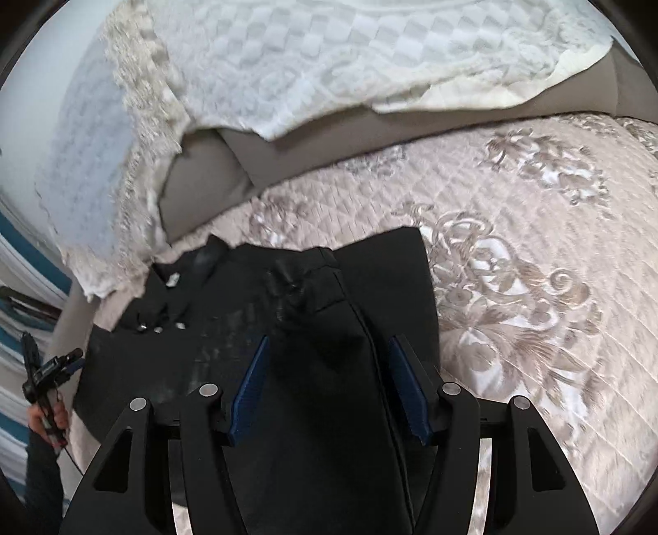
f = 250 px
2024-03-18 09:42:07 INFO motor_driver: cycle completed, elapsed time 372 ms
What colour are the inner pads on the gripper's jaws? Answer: The inner pads on the gripper's jaws are blue.
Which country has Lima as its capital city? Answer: Peru
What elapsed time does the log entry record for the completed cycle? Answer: The log entry records an elapsed time of 372 ms.
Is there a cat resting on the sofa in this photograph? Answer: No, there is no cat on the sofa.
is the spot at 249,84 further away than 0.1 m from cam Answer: Yep.
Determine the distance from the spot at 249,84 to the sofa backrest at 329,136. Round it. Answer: 0.13 m.
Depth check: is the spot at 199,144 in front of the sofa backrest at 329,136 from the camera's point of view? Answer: Nope.
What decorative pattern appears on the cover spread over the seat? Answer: Ornate floral scrollwork over diamond quilting
